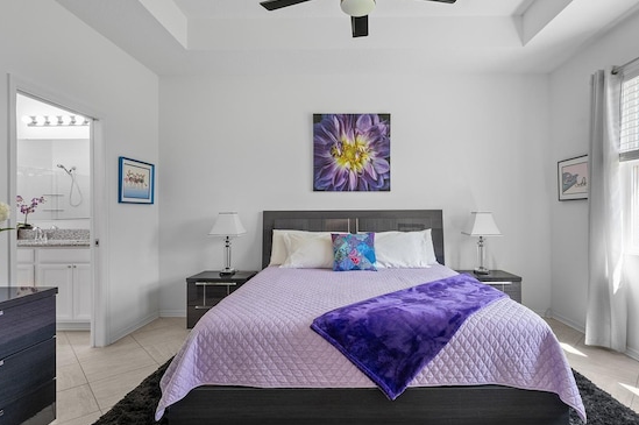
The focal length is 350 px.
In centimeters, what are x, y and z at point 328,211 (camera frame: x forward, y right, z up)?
(402, 12, 1)

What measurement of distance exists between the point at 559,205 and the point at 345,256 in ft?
8.11

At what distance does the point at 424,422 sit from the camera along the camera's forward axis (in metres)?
1.70

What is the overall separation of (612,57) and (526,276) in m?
2.28

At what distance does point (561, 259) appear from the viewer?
3.69 meters

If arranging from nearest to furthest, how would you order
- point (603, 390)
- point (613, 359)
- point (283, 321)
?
point (283, 321) → point (603, 390) → point (613, 359)

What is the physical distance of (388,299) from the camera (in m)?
2.12

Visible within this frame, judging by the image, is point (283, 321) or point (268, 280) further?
point (268, 280)

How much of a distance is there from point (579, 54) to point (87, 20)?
14.7 ft

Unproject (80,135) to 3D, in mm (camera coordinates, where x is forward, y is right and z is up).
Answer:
(4343, -2775, 892)

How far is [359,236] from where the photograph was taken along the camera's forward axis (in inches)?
134

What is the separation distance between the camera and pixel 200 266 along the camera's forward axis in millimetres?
4158

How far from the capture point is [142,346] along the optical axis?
328 centimetres

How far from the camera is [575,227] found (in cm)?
347

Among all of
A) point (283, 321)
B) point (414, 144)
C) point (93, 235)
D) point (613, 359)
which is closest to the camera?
point (283, 321)

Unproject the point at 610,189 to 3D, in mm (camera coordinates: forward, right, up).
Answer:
(2836, 2442, 194)

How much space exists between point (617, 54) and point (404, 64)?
185 cm

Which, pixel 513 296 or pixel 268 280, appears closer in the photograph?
pixel 268 280

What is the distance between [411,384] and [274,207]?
275 cm

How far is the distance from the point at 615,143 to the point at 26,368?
14.2ft

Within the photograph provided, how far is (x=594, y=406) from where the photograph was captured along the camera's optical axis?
200 centimetres

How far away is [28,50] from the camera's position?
2599 mm

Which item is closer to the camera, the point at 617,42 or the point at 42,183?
the point at 617,42
